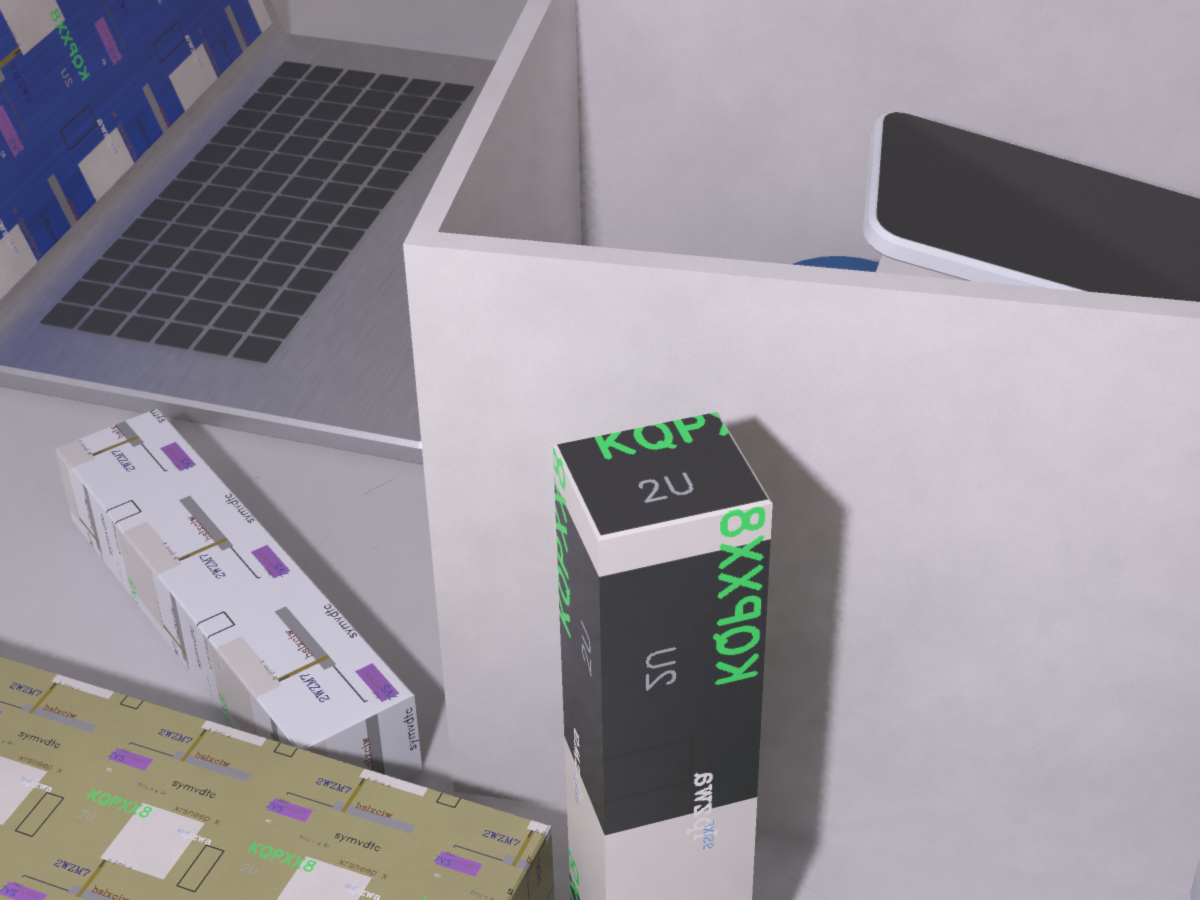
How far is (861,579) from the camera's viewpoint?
1.853 ft

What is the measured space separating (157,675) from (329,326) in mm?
211

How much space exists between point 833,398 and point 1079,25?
0.668ft

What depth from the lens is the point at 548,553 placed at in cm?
58.3

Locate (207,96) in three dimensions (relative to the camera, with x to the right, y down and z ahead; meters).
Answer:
(-0.208, -0.187, 1.020)

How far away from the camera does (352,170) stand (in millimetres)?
966

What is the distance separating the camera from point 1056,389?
20.11 inches

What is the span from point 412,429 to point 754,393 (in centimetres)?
29.4

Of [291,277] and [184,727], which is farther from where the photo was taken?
[291,277]

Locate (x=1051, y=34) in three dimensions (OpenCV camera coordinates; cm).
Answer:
(15.3, -14.1, 65.4)

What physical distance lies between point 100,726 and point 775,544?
8.80 inches

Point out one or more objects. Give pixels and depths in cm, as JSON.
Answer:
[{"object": "box", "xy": [235, 600], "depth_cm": 68.0}]

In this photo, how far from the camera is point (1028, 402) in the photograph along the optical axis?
515 mm

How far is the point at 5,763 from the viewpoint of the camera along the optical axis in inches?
23.61

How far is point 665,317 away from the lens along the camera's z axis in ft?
1.709

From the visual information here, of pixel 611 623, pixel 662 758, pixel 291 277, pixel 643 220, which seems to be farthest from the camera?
pixel 291 277

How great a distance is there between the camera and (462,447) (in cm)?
56.3

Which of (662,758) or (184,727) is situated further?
(184,727)
